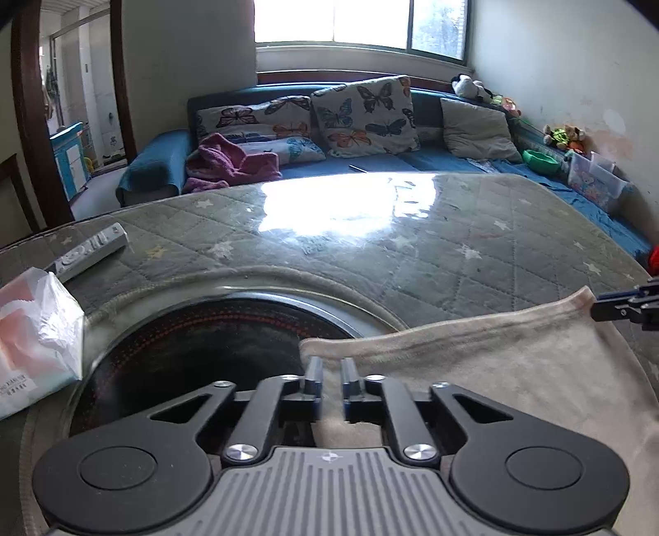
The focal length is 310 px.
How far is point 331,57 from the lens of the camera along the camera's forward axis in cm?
189.5

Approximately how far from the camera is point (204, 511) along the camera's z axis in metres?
0.04

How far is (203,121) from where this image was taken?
1311 millimetres

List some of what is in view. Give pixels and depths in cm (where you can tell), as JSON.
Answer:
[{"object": "round dark hob", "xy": [198, 342], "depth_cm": 20.0}, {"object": "tissue pack", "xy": [33, 342]}, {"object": "beige garment", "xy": [494, 371], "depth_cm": 17.6}, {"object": "remote", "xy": [91, 252], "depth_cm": 25.5}, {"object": "pink garment", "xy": [231, 161], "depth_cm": 114.9}, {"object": "blue sofa", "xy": [371, 165]}]

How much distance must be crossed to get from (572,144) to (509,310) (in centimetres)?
221.0

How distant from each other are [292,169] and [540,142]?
182.4 cm

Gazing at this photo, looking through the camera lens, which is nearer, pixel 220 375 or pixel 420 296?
pixel 220 375

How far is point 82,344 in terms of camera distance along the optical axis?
180 millimetres

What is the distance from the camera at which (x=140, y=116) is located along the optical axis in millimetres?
1294

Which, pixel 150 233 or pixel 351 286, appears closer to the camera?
pixel 351 286

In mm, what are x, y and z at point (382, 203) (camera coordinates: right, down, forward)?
(64, -106, 360)

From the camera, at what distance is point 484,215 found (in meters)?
0.36

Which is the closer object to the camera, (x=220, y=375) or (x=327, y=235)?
(x=220, y=375)

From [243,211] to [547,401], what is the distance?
351 millimetres

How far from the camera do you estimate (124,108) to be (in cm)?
122.5

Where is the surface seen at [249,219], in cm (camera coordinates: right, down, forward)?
(-8.9, -7.9, 32.5)

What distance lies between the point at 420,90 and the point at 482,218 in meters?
1.84

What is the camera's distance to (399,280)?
25.3 cm
